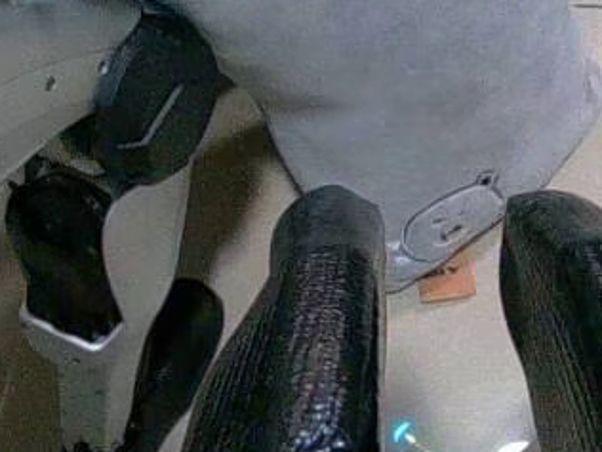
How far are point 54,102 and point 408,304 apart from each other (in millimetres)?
318

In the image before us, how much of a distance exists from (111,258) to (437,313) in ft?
0.80

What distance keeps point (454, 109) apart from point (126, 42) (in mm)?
209

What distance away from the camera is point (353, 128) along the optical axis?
1.536 ft

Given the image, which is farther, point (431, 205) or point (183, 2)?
point (431, 205)

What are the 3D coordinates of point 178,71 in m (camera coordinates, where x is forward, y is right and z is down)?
(0.379, -0.059, -0.075)

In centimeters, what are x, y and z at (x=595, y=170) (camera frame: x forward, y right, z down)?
(57.3, 22.5, -4.2)

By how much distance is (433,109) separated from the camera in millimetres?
467

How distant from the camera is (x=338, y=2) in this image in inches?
15.41

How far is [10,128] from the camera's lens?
0.31 metres

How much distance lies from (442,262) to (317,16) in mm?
236

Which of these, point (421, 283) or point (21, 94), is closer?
point (21, 94)

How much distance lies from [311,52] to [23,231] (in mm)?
178

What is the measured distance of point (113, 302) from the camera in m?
0.46

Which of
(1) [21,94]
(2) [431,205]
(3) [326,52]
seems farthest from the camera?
(2) [431,205]

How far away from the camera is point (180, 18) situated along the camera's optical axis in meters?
0.38

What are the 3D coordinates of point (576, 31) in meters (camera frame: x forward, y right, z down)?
(0.494, 0.183, -0.129)

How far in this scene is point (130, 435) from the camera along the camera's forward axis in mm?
579

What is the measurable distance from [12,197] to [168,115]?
10.1 cm

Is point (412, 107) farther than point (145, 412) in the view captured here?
No

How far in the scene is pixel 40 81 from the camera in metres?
0.32

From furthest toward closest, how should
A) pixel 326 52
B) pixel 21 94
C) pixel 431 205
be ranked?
1. pixel 431 205
2. pixel 326 52
3. pixel 21 94

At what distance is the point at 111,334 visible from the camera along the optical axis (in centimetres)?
47.8
